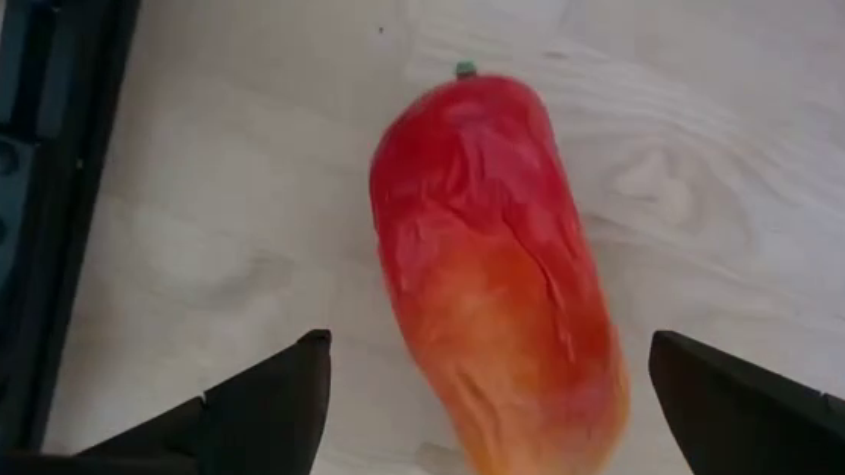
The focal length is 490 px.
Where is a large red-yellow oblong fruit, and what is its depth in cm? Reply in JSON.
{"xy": [486, 255], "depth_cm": 11.7}
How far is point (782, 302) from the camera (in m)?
0.165
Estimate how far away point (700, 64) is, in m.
0.150
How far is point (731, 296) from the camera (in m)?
0.165
